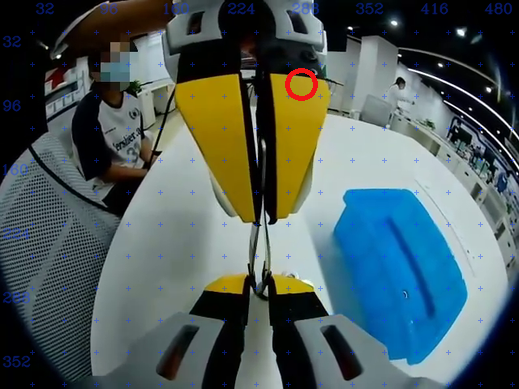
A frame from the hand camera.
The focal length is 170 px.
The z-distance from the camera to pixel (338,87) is 3244 millimetres.
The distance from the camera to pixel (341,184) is 243 millimetres.
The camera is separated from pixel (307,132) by 50 millimetres.
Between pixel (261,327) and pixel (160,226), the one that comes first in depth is pixel (261,327).
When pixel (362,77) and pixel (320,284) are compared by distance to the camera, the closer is pixel (320,284).
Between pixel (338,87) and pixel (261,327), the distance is 4637 millimetres.
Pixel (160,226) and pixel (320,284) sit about 172 millimetres from each other.
